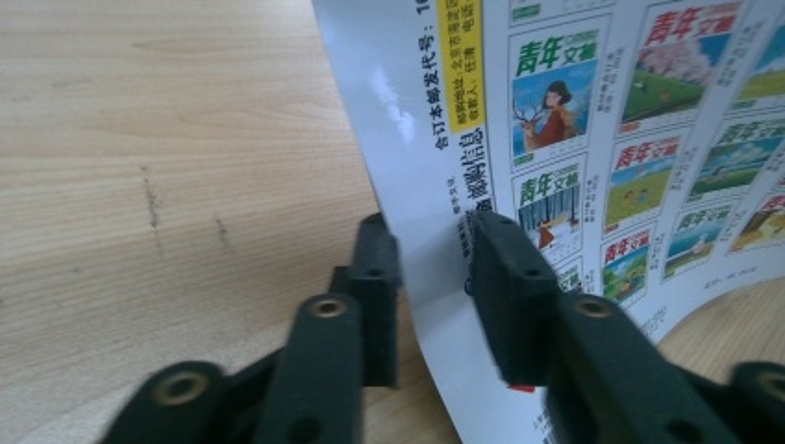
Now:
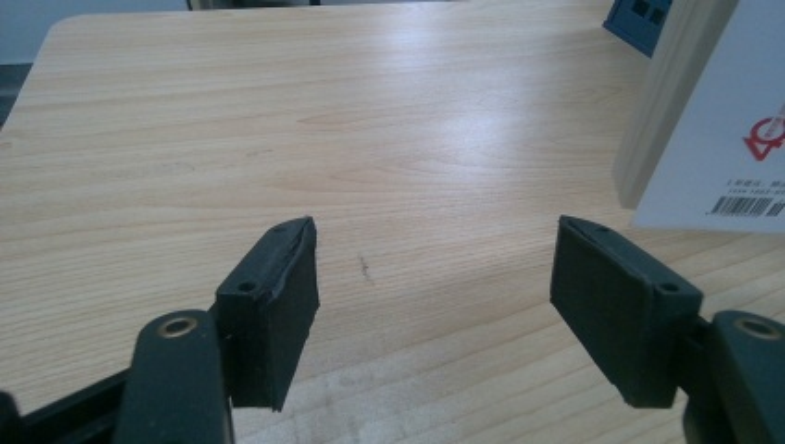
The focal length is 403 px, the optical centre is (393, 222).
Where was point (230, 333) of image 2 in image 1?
on the gripper
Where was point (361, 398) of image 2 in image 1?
hidden
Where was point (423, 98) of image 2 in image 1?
[299, 30]
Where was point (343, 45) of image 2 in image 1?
out of view
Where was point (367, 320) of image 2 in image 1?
[224, 297]
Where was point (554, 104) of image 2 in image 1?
hidden
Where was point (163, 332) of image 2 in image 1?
on the gripper
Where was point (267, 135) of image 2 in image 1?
[85, 61]
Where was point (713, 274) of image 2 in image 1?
hidden
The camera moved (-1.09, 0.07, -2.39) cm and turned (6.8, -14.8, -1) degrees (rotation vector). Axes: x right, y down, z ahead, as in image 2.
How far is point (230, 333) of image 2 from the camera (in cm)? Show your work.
Match in image 1: it moves with the camera, so can't triangulate
Estimated depth ≈ 6.9 cm
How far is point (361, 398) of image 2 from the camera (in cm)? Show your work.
Match in image 1: hidden, so can't triangulate
Estimated depth ≈ 14.5 cm
